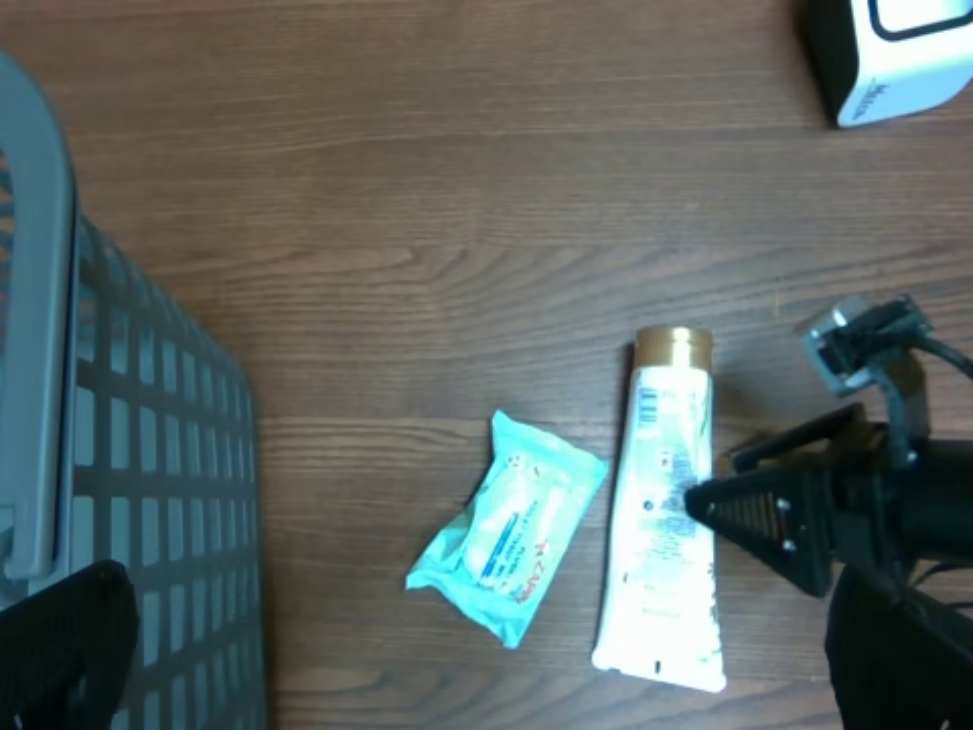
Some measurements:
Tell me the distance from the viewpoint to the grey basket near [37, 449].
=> From the lens, the grey basket near [37, 449] is about 16.8cm away.
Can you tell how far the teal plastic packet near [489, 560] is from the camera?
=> The teal plastic packet near [489, 560] sits 39.8cm from the camera.
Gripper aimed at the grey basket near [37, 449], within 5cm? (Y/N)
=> N
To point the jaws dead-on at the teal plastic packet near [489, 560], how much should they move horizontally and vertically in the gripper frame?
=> The sideways and vertical offset from the gripper's axis to the teal plastic packet near [489, 560] is 1.1cm right and 20.8cm down.
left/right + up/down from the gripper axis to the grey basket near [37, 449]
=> To line the gripper up with the grey basket near [37, 449] in its own frame, it should move 11.1cm left and 2.1cm down.
